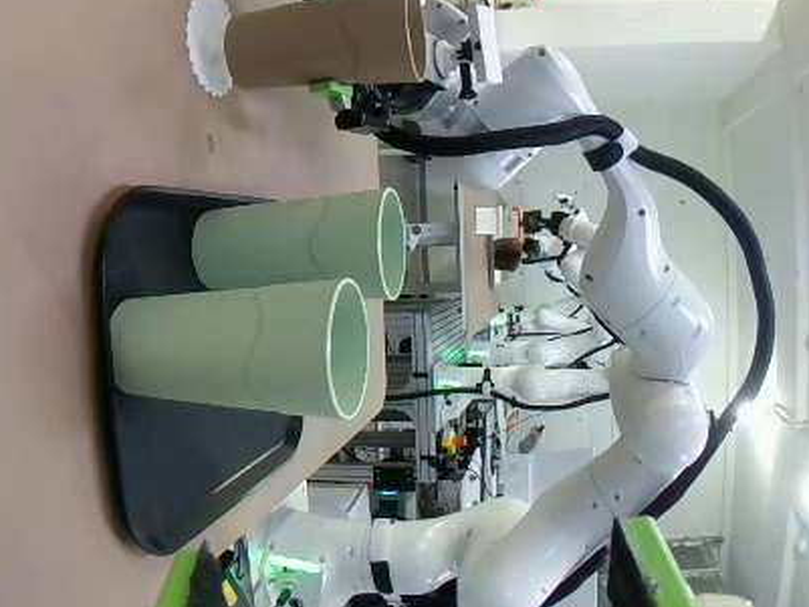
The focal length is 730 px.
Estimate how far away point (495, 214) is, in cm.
291.7
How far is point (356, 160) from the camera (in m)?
1.031
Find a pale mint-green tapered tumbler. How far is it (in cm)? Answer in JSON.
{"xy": [285, 345], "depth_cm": 40.7}
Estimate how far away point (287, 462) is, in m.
0.707
